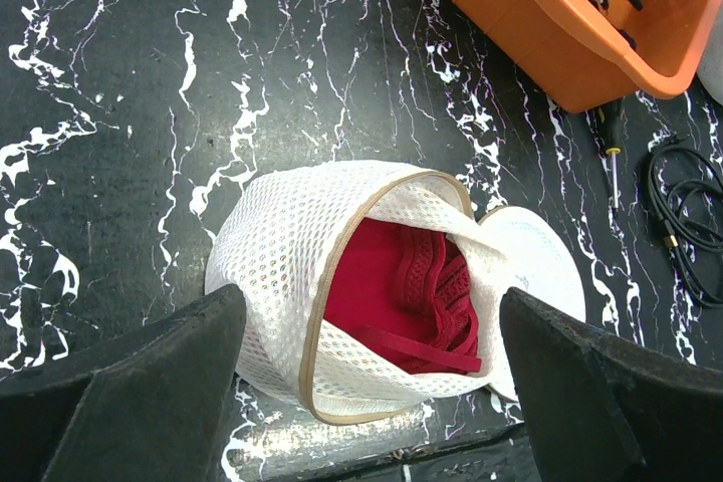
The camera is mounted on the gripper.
end effector to the bag at 304,206 axial: 0.054 metres
TCP approach offset of the red bra: 0.067 metres
the tan zipper tape at 318,303 lateral offset relative to the gripper: left 0.019 metres
side offset from the jaws to the red bra: right 0.016 metres
